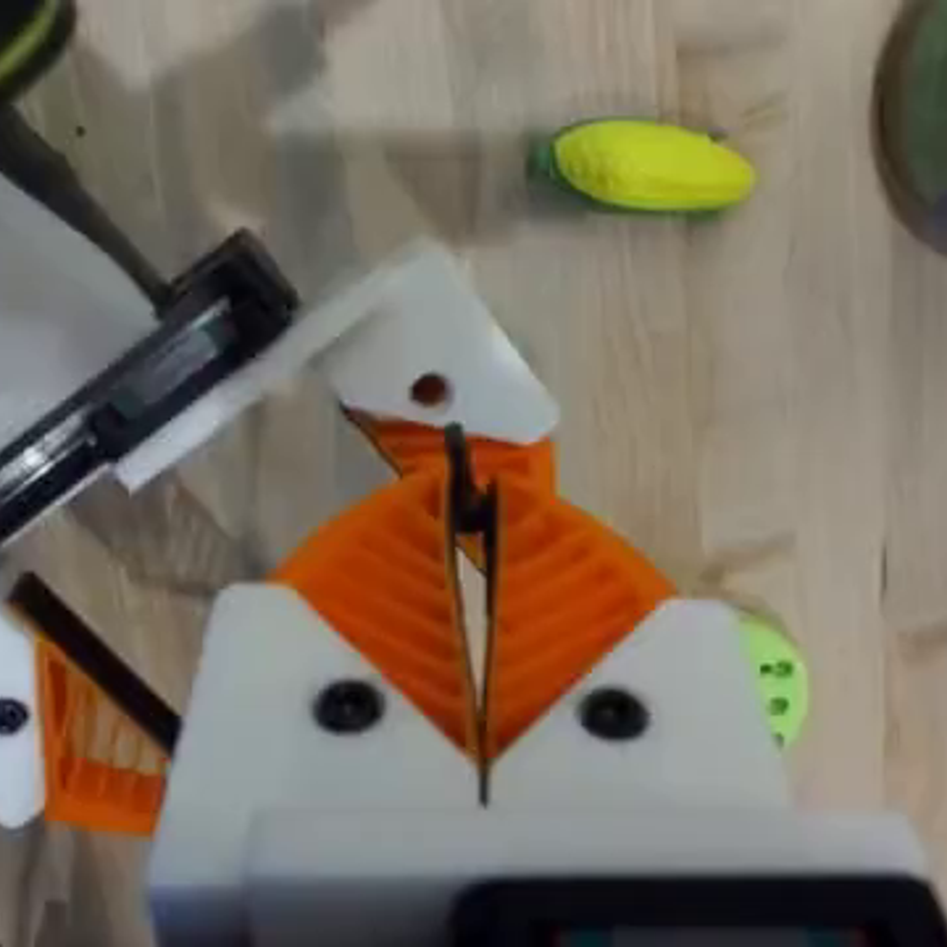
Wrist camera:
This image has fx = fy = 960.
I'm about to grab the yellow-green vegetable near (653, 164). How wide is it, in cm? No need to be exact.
It's about 3 cm across.

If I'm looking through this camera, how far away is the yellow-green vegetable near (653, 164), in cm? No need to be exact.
The camera is 36 cm from the yellow-green vegetable near (653, 164).

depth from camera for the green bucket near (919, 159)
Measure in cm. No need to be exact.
Its depth is about 37 cm.

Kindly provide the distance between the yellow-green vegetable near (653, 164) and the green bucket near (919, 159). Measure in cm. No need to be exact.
Somewhere around 11 cm.

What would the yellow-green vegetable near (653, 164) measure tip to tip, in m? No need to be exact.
0.09 m.

